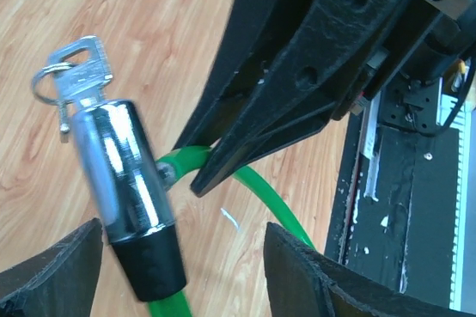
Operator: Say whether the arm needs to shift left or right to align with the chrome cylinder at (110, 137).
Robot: Left.
